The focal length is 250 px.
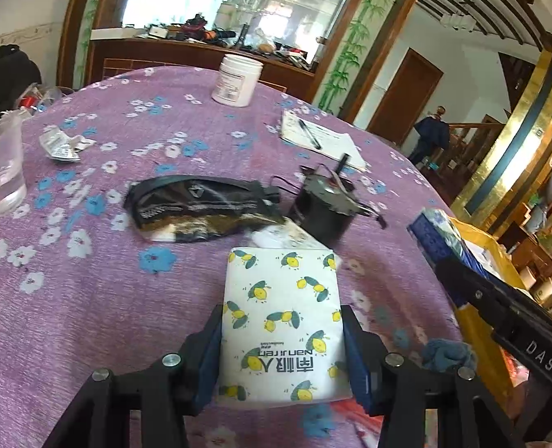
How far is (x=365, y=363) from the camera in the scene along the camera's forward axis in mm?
70

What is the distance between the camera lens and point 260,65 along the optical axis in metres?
0.46

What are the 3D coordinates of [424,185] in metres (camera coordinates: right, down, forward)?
(0.392, -0.111, 0.584)

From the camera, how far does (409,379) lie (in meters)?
0.06

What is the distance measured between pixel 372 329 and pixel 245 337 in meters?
0.14

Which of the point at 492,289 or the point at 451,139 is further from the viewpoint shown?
the point at 451,139

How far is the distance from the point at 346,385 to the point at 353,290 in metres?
0.14

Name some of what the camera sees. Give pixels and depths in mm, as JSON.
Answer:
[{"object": "lemon-print tissue pack", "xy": [282, 317], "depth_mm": 96}, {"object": "counter", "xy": [79, 317], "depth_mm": 111}]

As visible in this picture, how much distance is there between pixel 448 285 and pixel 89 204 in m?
0.28

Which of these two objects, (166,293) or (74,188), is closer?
(166,293)

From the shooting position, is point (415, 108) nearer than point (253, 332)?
No

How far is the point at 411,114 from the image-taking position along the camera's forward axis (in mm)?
4249

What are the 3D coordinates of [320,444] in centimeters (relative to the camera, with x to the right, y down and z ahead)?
(2.5, 12.6, 10.2)

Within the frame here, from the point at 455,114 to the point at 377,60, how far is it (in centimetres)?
453.9

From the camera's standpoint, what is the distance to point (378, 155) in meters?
0.59

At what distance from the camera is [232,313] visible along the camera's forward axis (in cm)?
9.8

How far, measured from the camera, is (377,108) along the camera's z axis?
4.27 m

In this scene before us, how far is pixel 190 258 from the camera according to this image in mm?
179
